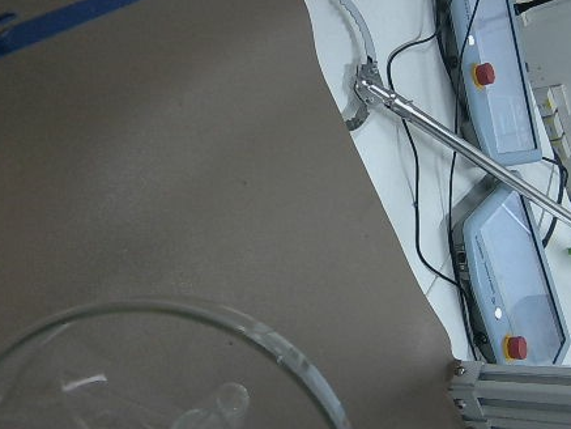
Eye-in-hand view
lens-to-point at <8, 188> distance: 261 millimetres
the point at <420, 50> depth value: 764 millimetres
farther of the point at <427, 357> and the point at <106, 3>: the point at <427, 357>
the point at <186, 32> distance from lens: 343 millimetres
